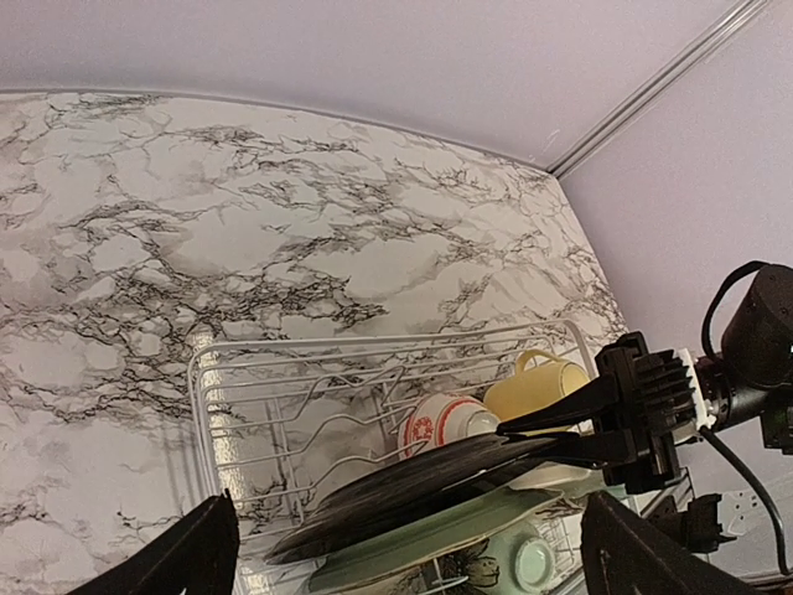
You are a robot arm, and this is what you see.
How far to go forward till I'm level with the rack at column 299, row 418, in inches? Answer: 8.8 inches ahead.
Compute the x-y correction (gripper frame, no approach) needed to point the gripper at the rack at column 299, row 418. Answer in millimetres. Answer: The gripper should go 97 millimetres left and 156 millimetres down.
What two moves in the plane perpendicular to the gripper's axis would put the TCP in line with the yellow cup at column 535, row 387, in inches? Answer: You'd move 5.0 inches right and 5.8 inches down.
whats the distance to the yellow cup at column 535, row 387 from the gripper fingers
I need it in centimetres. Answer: I estimate 32.2 centimetres.
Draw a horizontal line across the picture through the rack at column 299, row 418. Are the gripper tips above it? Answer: No.
